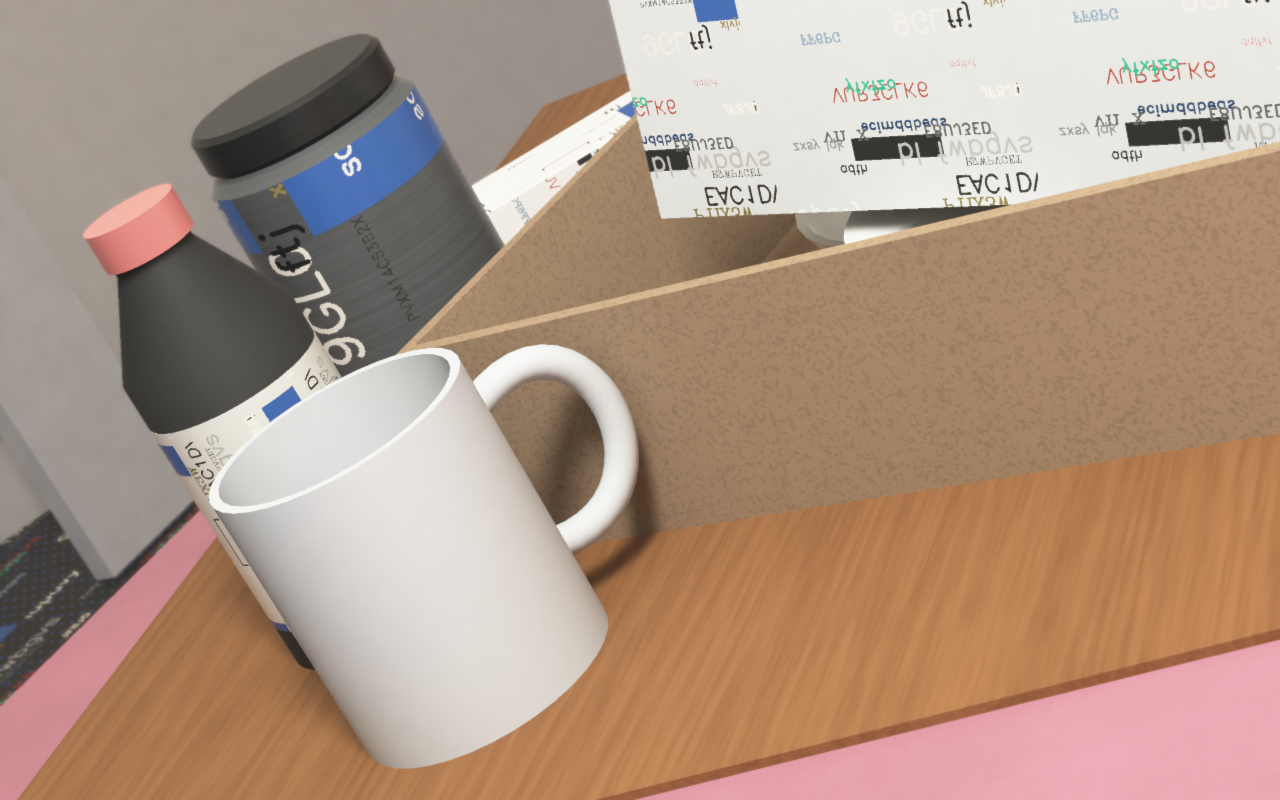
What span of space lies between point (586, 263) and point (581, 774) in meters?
0.23

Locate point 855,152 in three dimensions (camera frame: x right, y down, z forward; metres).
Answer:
(0.062, -0.071, 0.772)

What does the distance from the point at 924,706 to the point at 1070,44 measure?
19.1cm

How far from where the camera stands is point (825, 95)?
770mm

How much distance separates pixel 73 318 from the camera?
3.43 m

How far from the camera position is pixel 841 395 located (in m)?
0.74

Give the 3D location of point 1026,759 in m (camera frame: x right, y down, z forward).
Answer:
(0.087, 0.081, 0.606)

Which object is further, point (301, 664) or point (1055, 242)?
point (301, 664)

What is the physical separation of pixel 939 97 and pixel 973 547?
13.2 centimetres

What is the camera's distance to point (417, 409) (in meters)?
0.78

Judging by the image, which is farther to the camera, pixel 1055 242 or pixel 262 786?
pixel 262 786

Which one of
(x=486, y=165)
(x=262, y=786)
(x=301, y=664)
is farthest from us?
(x=486, y=165)

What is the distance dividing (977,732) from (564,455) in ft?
0.70

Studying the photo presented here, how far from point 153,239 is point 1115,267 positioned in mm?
289

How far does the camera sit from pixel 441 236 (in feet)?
2.88

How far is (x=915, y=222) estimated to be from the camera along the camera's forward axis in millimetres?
782

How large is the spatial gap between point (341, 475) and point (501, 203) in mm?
366

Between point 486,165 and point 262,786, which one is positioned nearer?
point 262,786

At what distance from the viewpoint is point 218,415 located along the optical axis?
2.619 ft

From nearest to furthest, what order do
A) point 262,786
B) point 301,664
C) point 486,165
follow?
point 262,786 < point 301,664 < point 486,165

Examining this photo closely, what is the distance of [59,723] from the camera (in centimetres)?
91.3

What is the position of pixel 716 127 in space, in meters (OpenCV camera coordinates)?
(0.022, -0.080, 0.795)

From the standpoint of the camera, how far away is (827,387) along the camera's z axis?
2.423 ft
